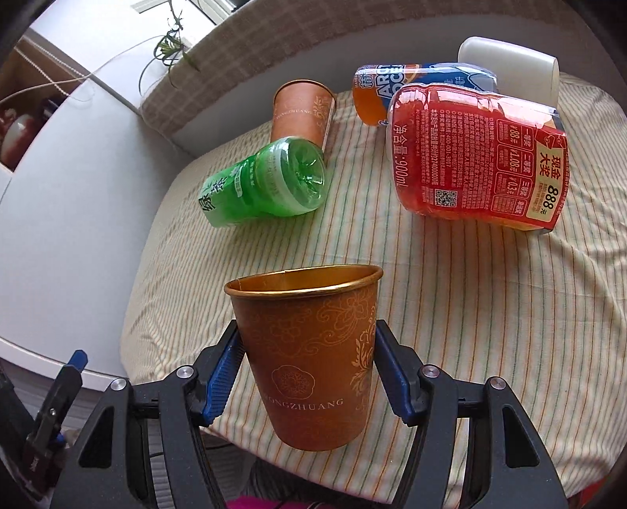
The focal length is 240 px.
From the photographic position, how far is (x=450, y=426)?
4.7 centimetres

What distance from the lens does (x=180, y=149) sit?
553mm

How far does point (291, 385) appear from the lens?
0.082 metres

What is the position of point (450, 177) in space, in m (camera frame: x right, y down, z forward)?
(0.063, -0.036, 0.095)

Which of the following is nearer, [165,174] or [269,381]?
[269,381]

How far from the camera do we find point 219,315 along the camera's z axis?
0.216 metres

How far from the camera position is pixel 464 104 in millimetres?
81

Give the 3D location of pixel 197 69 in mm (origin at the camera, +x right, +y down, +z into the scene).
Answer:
(-222, -363, 331)

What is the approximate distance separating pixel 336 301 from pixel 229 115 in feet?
1.711

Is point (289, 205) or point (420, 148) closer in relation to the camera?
point (420, 148)

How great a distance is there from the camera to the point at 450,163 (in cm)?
9.2

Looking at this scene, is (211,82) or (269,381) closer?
(269,381)

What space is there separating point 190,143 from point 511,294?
0.687 metres

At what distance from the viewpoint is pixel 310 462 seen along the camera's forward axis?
0.119 m

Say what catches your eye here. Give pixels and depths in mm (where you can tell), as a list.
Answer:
- red bottle [475,156]: 84 mm
- brown paper cup [309,354]: 79 mm
- white container [508,65]
- green bottle [265,185]: 171 mm

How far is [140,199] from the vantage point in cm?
46.9

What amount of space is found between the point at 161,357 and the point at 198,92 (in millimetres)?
493

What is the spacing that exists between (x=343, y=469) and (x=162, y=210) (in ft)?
1.707
